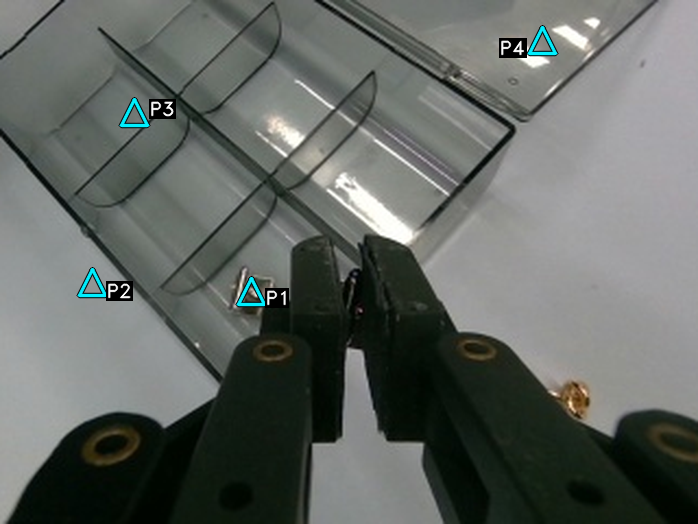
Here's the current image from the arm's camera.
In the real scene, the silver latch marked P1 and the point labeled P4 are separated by 16.6 centimeters, point to point.
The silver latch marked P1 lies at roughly 18.9 centimeters from the camera.
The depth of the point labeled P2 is 20.5 centimeters.
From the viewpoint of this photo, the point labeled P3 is 22.3 centimeters away.
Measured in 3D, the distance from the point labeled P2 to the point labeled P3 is 8.4 centimeters.
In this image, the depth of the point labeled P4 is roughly 21.1 centimeters.
